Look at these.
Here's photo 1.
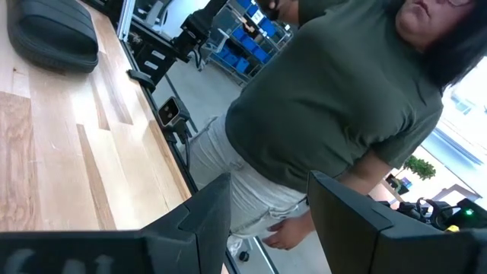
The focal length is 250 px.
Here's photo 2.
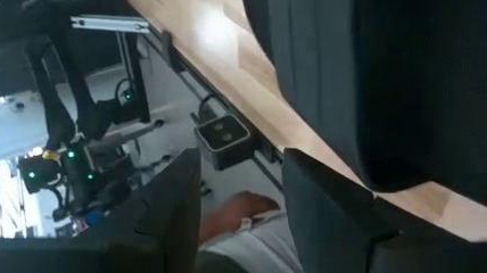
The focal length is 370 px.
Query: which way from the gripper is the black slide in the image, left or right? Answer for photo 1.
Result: left
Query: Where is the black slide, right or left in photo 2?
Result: right
